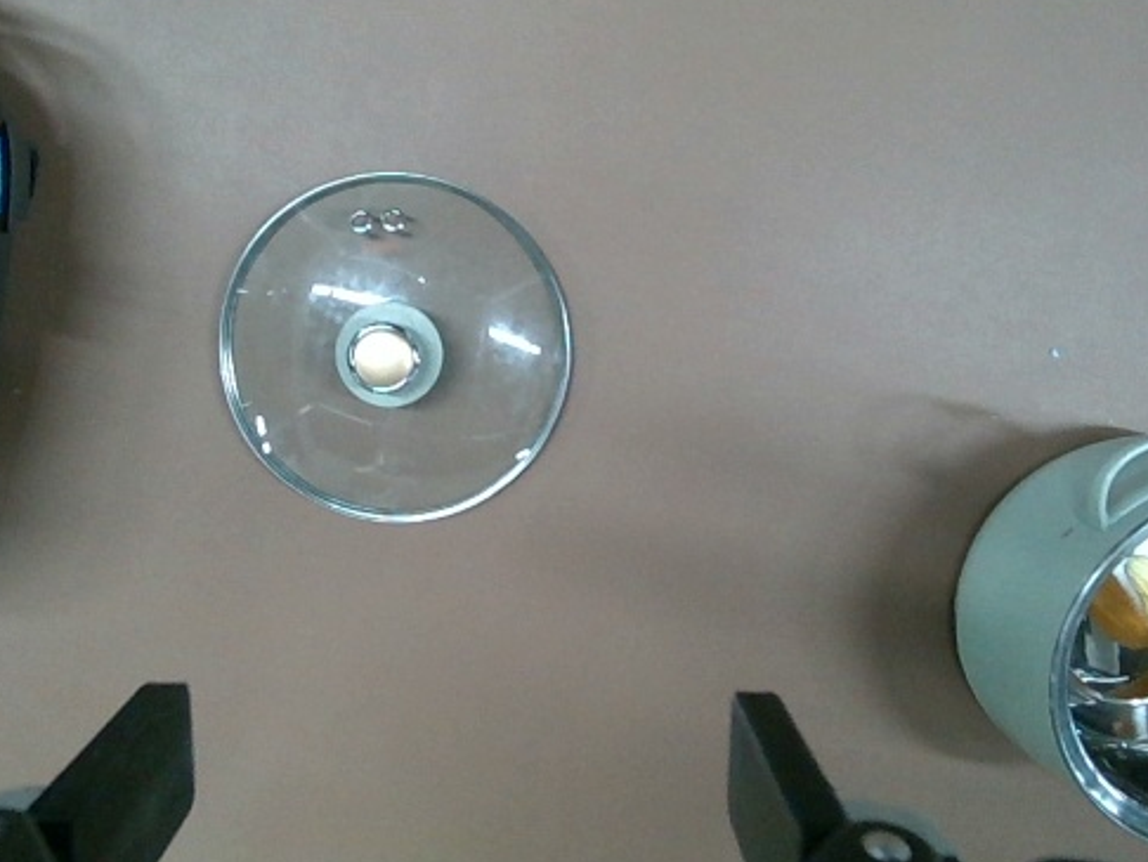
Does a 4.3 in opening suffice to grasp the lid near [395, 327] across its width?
no

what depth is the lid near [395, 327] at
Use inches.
roughly 23.1 in

